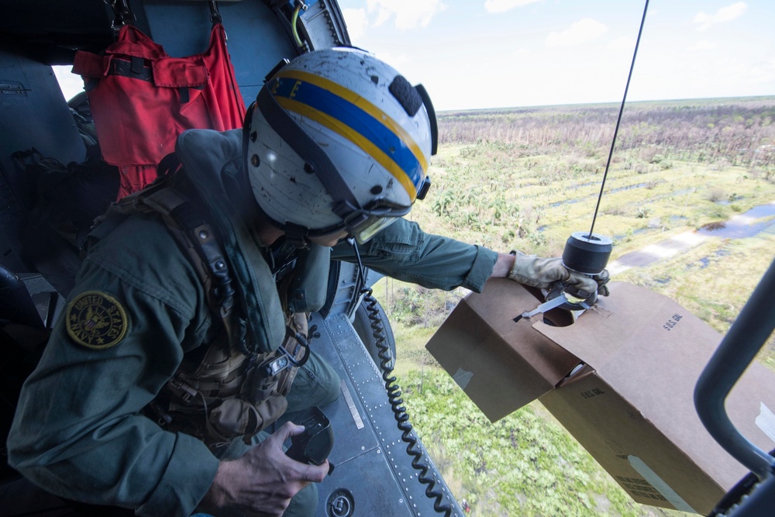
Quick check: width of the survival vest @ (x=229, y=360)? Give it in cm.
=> 33.1 cm
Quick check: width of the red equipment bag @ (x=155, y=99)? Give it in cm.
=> 42.1 cm
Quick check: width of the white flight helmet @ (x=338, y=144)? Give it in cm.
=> 26.7 cm
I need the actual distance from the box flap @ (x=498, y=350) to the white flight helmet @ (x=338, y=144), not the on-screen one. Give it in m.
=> 0.469 m
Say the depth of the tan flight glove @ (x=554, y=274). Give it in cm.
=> 83.1 cm
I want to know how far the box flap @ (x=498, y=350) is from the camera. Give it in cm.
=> 77.3 cm
